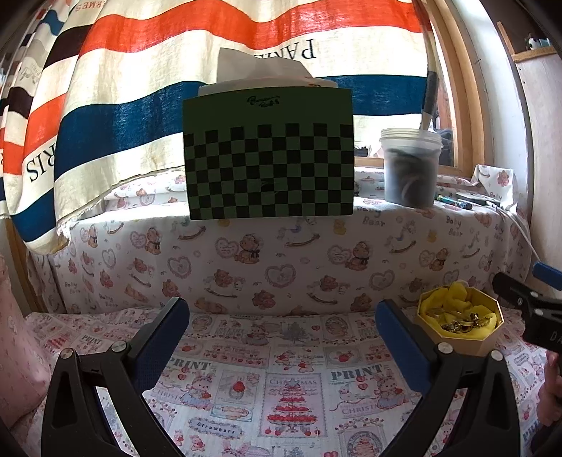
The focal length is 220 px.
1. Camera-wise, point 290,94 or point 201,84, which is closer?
point 290,94
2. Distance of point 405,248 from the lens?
9.9 inches
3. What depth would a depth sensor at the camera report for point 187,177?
8.3 inches
